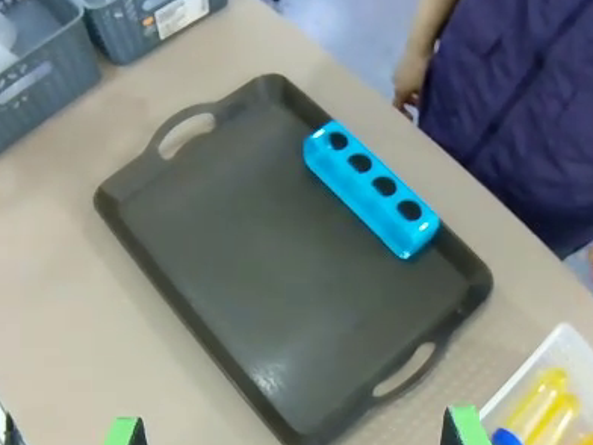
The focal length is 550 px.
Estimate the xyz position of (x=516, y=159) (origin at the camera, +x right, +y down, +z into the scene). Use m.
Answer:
(0.274, -0.082, 0.648)

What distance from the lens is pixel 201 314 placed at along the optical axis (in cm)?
57.3

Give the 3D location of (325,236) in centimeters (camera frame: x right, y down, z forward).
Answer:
(3.3, 1.6, 61.2)

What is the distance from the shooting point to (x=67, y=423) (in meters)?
0.525

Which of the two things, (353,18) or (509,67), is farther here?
(353,18)

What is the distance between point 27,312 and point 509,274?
0.557 m

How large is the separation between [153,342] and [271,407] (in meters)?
0.146

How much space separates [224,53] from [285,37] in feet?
0.293

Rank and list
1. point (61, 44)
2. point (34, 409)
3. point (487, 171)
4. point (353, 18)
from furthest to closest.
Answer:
point (353, 18)
point (487, 171)
point (61, 44)
point (34, 409)

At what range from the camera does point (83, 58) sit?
2.199 ft

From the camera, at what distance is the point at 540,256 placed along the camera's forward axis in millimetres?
604

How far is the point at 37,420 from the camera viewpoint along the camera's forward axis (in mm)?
526

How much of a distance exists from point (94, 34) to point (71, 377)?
1.496ft

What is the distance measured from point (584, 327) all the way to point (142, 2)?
67.5cm

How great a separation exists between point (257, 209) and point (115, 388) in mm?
255

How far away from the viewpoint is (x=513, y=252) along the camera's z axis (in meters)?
0.607

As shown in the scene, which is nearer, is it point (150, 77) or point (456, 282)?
point (456, 282)

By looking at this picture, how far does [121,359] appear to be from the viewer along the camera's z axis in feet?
1.825

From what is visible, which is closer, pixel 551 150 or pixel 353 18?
pixel 551 150

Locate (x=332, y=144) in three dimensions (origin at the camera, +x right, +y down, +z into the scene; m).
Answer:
(0.040, -0.088, 0.617)

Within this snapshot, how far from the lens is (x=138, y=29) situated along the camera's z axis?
69.9 centimetres

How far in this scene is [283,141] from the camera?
67.2 centimetres

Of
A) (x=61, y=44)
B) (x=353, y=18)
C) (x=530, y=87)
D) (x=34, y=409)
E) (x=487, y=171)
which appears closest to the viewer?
(x=34, y=409)
